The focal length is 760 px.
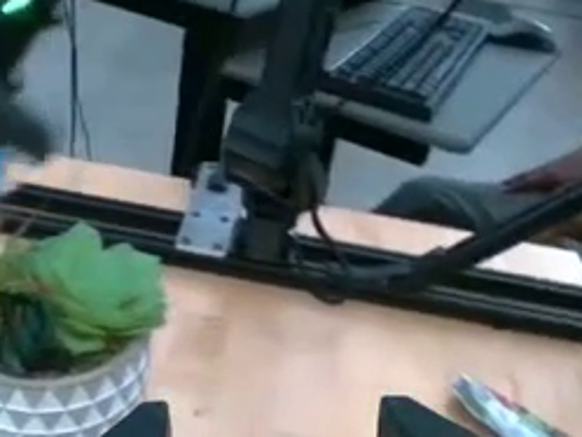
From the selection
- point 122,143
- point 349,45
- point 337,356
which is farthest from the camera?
point 122,143

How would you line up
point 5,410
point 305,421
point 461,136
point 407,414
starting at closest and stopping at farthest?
point 407,414
point 5,410
point 305,421
point 461,136

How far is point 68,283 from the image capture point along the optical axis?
1.371ft

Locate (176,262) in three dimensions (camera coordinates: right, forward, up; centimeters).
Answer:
(-11.5, 74.4, -4.4)

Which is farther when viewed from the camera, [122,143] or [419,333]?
[122,143]

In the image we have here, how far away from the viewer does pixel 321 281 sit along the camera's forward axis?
74.4 centimetres

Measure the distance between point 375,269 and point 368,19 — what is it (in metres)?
0.633

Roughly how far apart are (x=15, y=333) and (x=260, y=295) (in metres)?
0.354

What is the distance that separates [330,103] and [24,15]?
68.7 centimetres

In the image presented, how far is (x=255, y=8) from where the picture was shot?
1083 mm

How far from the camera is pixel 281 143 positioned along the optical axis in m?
0.676

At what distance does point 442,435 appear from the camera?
9.2cm

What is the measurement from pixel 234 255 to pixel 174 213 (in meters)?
0.099

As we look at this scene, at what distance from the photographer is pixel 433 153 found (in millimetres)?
3002

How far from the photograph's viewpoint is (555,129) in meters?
3.462

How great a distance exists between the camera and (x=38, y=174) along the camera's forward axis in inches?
32.90

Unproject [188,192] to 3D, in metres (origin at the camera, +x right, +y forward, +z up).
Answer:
(-0.119, 0.861, 0.028)

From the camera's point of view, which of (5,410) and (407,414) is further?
(5,410)

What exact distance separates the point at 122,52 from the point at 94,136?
912 millimetres

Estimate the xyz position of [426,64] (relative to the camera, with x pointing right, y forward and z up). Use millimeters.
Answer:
(189, 1140, 218)

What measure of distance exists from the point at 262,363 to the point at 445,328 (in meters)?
0.199

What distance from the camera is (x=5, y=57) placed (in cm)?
37.0
